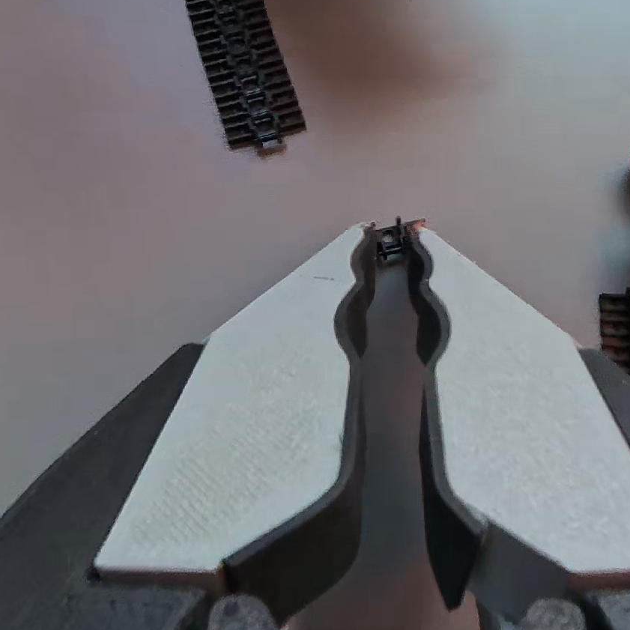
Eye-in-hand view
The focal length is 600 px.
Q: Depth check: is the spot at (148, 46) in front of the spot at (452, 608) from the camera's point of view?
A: Nope.
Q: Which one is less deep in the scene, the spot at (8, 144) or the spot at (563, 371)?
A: The spot at (563, 371).
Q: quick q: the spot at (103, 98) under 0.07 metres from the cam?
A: Nope.
